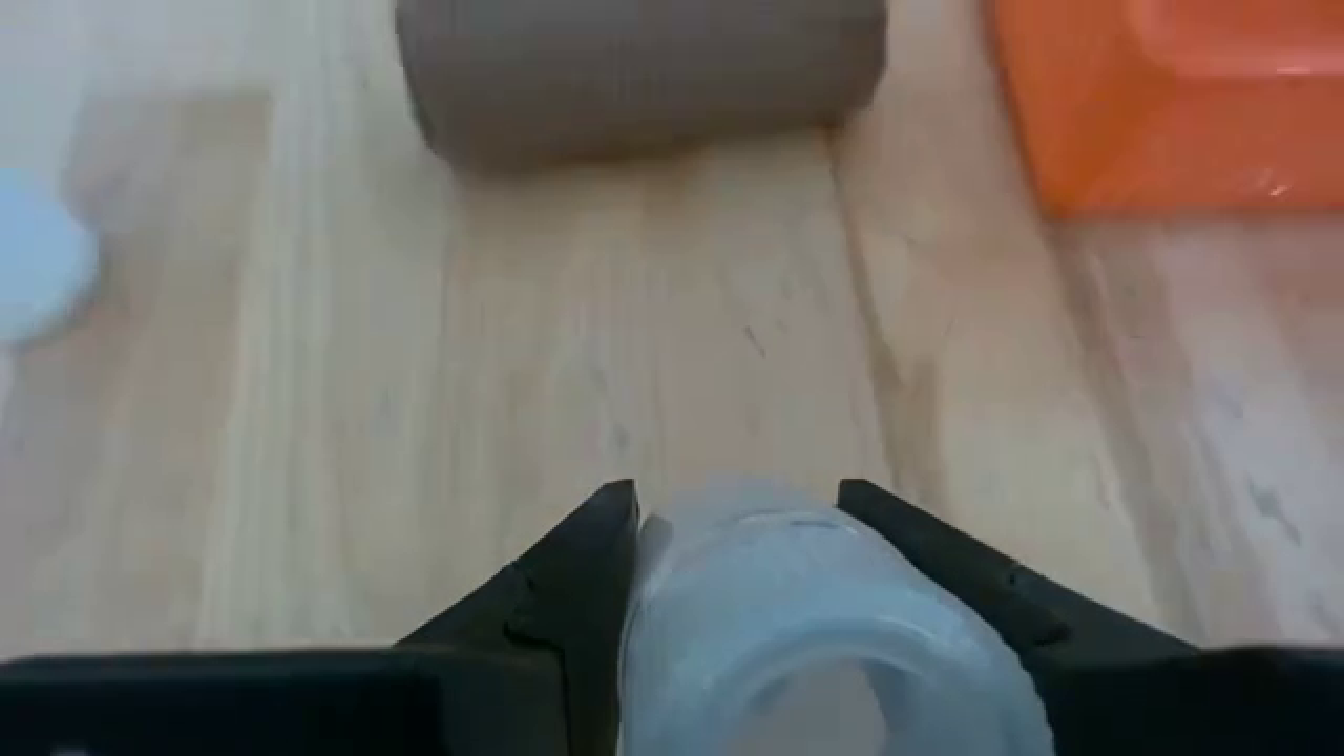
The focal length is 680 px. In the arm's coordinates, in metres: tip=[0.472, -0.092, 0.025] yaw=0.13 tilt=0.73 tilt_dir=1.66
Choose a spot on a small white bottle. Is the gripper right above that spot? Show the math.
Small white bottle: pixel (817, 622)
Where the gripper would land: (723, 534)
Error right in the picture: about 0.002 m
Error up in the picture: about -0.020 m
Picture right, in the arm's axes = (cos(yaw), sin(yaw)) = (cos(0.13), sin(0.13)) = (0.992, 0.130)
Picture up, in the arm's axes = (-sin(yaw), cos(yaw)) = (-0.130, 0.992)
Move = error right * picture right + error up * picture up = 0.002 * (0.992, 0.130) + (-0.020) * (-0.130, 0.992) = (0.005, -0.020) m
New position = tip + move = (0.472, -0.092) + (0.005, -0.020) = (0.477, -0.112) m
Length of the move = sqrt(0.005^2 + (-0.020)^2) = 0.021 m
Lined up (within 0.02 m)? 0.021 >= 0.02, so no
